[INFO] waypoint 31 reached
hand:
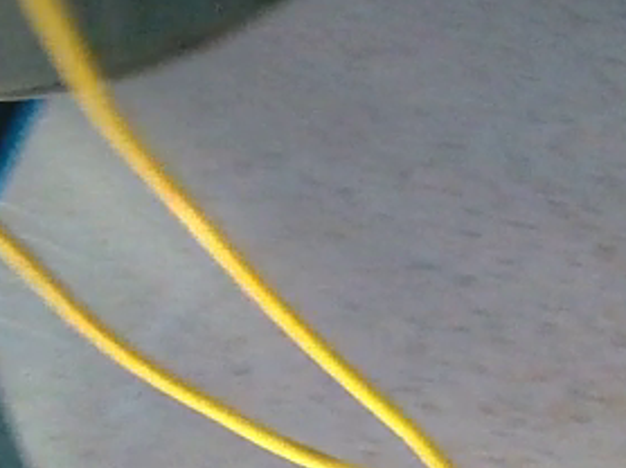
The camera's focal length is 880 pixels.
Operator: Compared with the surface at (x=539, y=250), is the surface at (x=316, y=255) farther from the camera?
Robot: Yes
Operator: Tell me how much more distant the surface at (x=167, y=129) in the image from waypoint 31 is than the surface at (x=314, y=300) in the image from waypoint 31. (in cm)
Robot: 14.8 cm
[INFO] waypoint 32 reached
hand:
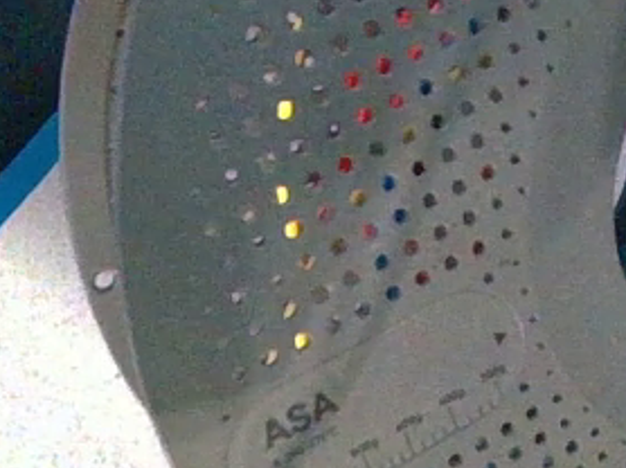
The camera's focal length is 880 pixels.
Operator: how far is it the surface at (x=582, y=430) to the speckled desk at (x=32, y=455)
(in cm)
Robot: 39.8 cm
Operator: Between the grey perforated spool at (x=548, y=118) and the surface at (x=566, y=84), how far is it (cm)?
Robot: 0.5 cm
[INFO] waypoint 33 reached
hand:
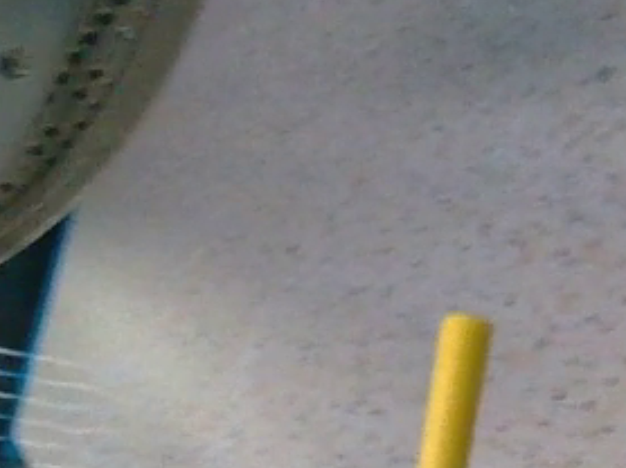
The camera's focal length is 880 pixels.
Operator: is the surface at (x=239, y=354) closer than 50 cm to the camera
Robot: Yes
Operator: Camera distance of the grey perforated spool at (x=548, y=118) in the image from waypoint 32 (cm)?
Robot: 11.8 cm
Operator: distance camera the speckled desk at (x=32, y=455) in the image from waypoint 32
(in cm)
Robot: 46.9 cm
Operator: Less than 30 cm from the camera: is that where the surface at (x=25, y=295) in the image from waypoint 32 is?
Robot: No
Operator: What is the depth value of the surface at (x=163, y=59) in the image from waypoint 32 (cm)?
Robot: 10.0 cm
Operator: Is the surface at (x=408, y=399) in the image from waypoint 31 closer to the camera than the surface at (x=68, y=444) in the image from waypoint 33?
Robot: Yes
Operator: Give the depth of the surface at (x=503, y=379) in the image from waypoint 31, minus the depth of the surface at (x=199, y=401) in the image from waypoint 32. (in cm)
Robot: 12.0 cm
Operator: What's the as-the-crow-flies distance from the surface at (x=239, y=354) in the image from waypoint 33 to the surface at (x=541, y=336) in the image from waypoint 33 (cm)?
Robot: 17.3 cm
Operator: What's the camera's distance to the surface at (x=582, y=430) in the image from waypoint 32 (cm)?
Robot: 13.0 cm
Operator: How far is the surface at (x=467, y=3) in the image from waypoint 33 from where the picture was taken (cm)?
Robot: 28.0 cm
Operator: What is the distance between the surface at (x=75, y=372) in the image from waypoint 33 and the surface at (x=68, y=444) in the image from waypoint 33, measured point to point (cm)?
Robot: 5.0 cm
